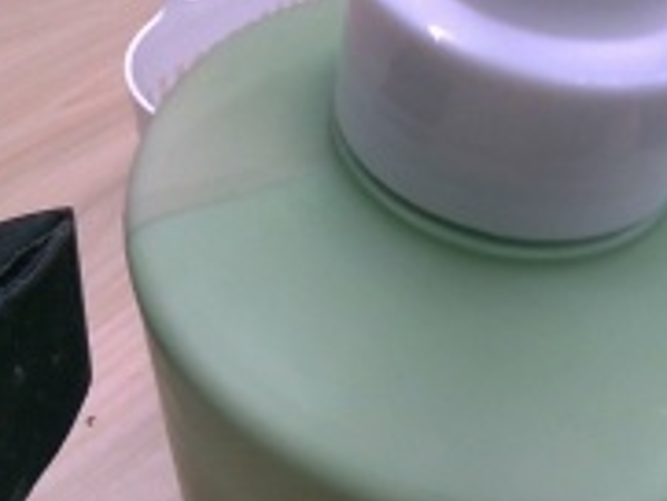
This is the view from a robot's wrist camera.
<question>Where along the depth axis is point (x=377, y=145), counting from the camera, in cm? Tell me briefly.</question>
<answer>The distance between the lens and point (x=377, y=145) is 7.4 cm.</answer>
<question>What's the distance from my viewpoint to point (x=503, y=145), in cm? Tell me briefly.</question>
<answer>Relative to the camera, point (x=503, y=145) sits at a depth of 6.5 cm.</answer>
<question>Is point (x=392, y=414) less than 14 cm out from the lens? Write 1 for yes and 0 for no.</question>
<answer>1</answer>
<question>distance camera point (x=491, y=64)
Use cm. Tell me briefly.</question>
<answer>The camera sees point (x=491, y=64) at a depth of 6.0 cm.</answer>
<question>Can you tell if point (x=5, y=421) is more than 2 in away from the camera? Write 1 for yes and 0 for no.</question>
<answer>1</answer>
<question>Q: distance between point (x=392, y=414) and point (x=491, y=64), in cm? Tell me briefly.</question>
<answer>Point (x=392, y=414) and point (x=491, y=64) sit about 3.0 cm from each other.</answer>
